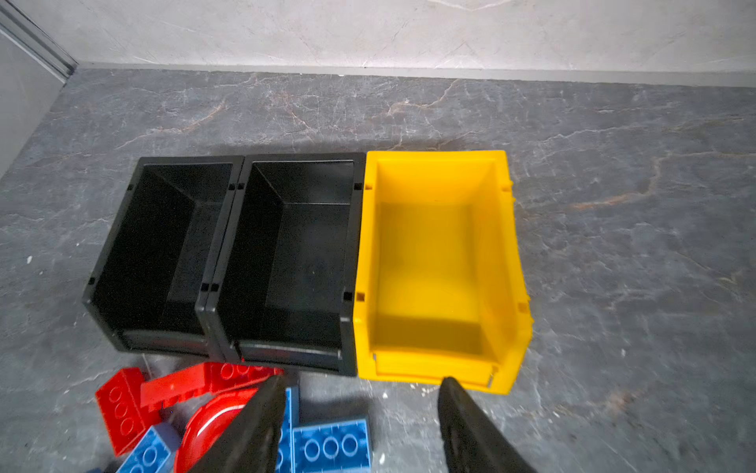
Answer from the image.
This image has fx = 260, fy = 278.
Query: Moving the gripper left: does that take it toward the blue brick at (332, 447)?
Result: yes
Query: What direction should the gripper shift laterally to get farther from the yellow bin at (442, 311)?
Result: left
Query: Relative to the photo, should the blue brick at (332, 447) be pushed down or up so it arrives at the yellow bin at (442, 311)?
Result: up
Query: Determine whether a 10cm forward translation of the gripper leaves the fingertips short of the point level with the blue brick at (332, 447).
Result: no
